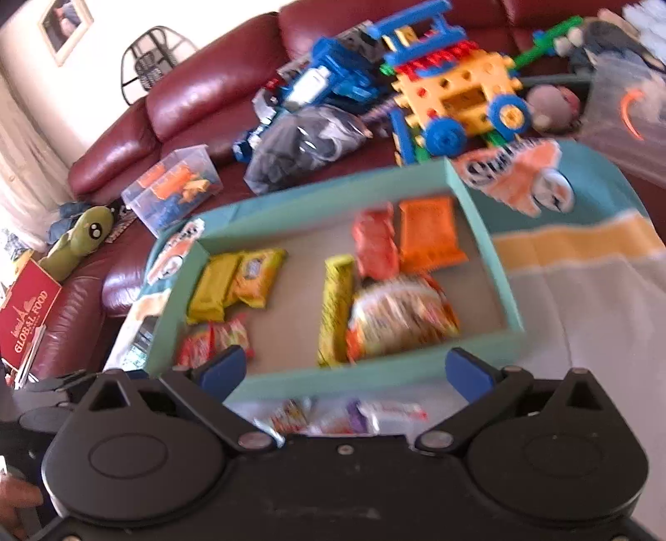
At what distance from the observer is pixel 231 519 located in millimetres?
34

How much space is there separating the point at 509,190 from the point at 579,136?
0.332 metres

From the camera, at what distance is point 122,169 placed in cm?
119.0

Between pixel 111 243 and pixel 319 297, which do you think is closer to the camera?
pixel 319 297

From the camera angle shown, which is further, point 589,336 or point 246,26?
point 246,26

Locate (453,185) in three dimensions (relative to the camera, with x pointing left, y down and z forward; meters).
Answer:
(-0.131, -0.108, 0.349)

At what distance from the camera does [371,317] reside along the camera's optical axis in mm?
241

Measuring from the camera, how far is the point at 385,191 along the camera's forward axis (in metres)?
0.372

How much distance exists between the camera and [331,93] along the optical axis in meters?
0.672

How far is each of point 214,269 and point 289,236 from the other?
118mm

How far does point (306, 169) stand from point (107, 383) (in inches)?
24.53

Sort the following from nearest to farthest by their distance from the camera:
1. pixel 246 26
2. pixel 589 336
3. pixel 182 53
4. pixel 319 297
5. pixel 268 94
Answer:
pixel 589 336, pixel 319 297, pixel 268 94, pixel 246 26, pixel 182 53

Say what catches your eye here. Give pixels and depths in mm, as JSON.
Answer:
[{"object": "dark red leather sofa", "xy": [200, 96], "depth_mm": 937}]

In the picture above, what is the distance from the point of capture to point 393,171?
0.355 meters

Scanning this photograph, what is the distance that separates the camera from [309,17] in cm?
72.7

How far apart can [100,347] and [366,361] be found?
1040 mm

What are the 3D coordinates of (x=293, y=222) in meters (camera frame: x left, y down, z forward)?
(0.069, -0.071, 0.411)

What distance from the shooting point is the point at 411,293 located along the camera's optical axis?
0.798 ft
